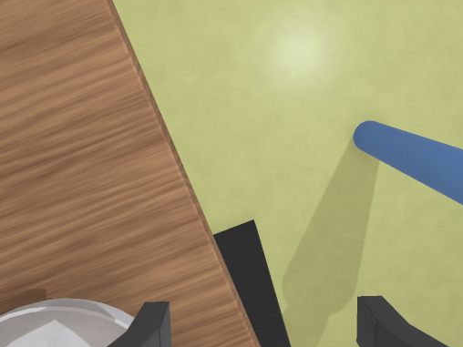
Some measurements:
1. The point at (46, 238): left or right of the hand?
Left, no doubt.
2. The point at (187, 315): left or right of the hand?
Left, no doubt.
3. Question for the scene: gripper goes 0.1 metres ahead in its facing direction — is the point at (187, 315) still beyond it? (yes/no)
Yes.
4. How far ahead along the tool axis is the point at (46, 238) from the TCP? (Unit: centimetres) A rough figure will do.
16 centimetres forward.
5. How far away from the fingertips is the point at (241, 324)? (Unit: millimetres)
Close to 202 millimetres.
